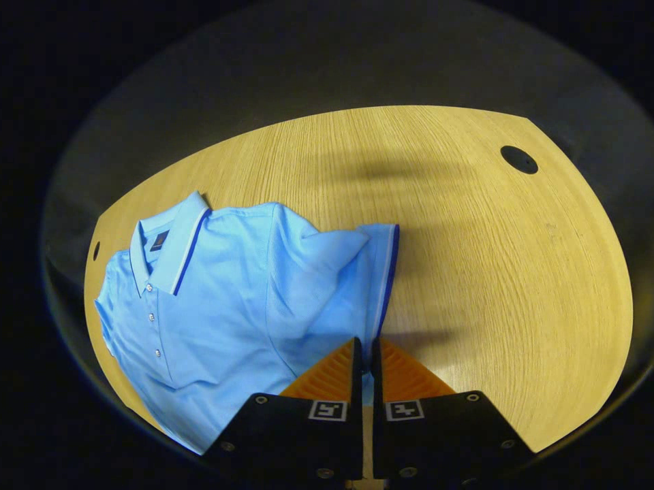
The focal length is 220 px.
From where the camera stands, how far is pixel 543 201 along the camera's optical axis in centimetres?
13.8

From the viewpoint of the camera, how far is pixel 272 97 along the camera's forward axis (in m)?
0.22

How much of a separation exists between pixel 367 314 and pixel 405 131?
22.3cm

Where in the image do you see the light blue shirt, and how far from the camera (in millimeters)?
[219,299], 168 millimeters

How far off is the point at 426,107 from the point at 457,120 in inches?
1.99

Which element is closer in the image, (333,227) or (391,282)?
(391,282)

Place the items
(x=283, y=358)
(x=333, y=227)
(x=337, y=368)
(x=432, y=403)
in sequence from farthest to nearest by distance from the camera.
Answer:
(x=333, y=227), (x=283, y=358), (x=337, y=368), (x=432, y=403)

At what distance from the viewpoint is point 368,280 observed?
0.478ft

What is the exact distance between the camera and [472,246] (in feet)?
0.46

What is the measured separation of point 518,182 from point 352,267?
0.20 metres

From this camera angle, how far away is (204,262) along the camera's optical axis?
185mm

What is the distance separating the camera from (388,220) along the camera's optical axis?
6.49 inches

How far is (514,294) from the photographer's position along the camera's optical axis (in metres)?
0.12

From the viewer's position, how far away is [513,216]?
0.14 m

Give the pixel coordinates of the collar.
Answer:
(171,235)

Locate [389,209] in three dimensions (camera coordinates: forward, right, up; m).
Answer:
(0.169, 0.050, 0.032)

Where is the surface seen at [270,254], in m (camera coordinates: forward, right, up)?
(0.168, -0.044, -0.008)

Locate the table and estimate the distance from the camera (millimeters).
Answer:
(505, 272), 124 millimeters

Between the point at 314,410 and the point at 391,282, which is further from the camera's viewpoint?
the point at 391,282

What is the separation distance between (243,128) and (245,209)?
0.18m
